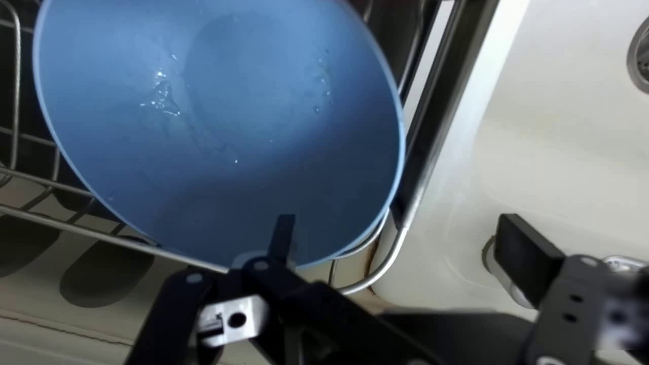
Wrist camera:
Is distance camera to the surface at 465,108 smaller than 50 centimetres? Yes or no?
yes
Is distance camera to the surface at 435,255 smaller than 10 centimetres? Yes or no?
no
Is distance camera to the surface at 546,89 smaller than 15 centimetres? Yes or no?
no
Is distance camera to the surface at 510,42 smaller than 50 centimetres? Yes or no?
yes
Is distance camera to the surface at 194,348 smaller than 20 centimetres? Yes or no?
yes
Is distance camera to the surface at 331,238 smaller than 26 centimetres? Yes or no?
yes
